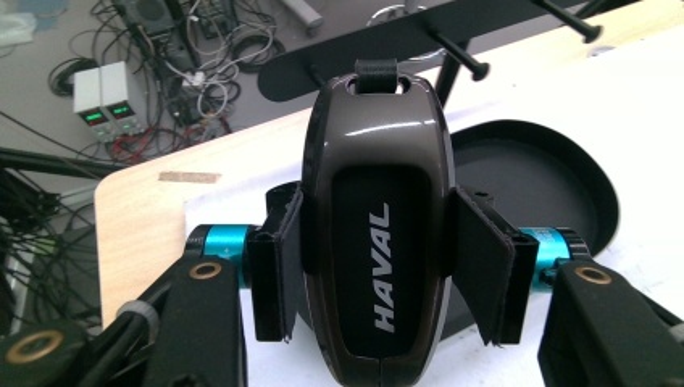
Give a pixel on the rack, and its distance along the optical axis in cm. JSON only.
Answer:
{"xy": [450, 31], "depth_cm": 17.8}

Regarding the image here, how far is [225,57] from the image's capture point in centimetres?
146.5

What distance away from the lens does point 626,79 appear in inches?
16.39

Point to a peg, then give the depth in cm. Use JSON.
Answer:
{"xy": [460, 54], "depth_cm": 16.6}

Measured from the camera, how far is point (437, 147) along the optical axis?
0.080 meters

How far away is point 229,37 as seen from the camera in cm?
152.0

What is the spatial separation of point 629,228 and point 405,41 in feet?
0.962

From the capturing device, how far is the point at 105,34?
1.592 meters

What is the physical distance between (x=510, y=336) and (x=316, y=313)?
4.4cm

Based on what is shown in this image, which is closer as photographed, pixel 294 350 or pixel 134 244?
pixel 294 350

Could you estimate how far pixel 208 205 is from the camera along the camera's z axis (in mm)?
338

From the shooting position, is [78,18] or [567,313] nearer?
[567,313]

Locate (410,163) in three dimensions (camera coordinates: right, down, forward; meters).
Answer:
(0.016, -0.007, 0.080)

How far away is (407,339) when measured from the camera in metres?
0.087

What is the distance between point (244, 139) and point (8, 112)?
5.116ft

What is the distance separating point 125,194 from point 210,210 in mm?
108

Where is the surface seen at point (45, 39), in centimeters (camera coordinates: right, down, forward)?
(-134.9, -70.3, 158.3)

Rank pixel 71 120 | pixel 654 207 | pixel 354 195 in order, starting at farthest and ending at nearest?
pixel 71 120
pixel 654 207
pixel 354 195

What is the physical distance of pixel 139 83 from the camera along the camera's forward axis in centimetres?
138.6
